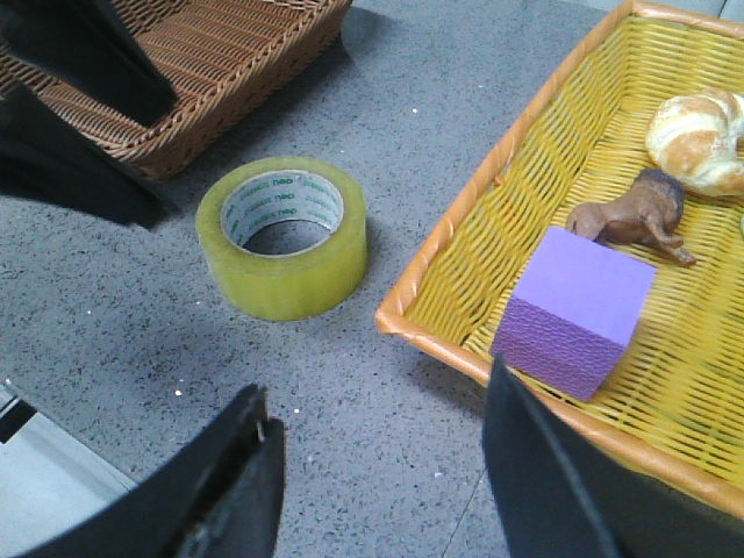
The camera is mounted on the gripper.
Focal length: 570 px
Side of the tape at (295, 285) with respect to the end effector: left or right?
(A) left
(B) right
A

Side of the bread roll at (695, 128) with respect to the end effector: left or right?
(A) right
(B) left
A

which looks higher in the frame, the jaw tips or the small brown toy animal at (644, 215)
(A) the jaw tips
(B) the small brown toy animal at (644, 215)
B

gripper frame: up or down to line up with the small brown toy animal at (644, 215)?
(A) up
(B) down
B

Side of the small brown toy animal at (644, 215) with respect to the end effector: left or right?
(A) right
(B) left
A

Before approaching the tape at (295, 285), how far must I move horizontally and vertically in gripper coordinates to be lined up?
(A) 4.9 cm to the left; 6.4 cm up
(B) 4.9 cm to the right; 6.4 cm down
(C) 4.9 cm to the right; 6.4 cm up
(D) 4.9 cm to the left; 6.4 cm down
D

